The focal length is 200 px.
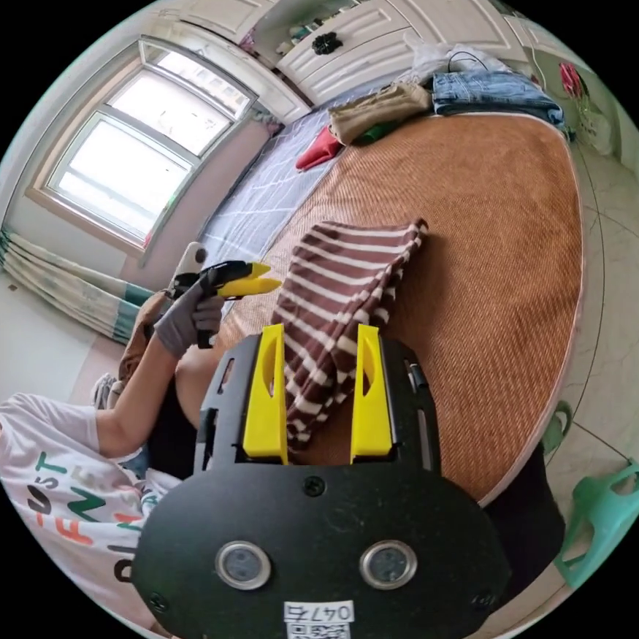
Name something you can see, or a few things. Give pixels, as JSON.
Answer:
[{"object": "mat", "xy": [482, 266]}]

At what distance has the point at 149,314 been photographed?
28.70 inches

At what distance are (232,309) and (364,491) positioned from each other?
76.0 cm

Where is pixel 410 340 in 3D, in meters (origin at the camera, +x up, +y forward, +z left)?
(-0.030, 0.285, -0.135)

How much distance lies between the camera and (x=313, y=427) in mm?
306

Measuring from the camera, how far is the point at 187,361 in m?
0.48

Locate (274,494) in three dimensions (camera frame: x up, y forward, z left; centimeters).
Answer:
(-4.5, 4.1, 1.2)

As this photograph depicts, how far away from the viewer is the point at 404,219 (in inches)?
15.10

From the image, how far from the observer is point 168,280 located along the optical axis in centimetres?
231.0

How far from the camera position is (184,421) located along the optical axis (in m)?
0.41

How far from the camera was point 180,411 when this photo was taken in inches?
16.46

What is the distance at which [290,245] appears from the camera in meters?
0.65

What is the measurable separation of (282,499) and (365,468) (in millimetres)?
24
